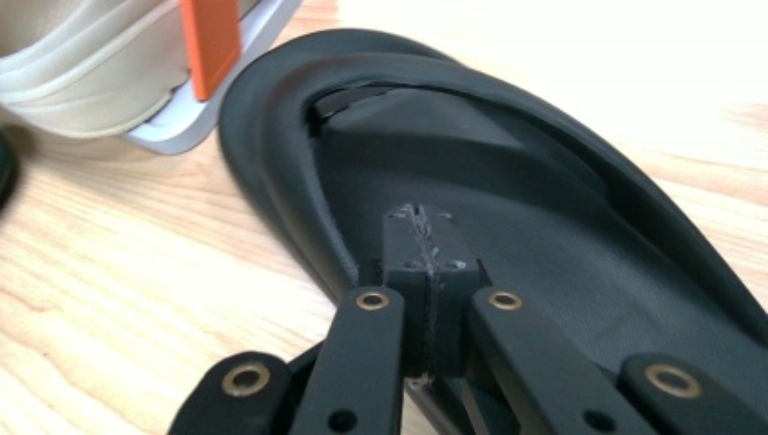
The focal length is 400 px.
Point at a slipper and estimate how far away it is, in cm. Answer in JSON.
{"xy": [368, 131], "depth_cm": 18.1}
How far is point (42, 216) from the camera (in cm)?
21.9
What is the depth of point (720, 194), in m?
0.151
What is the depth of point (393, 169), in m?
0.176
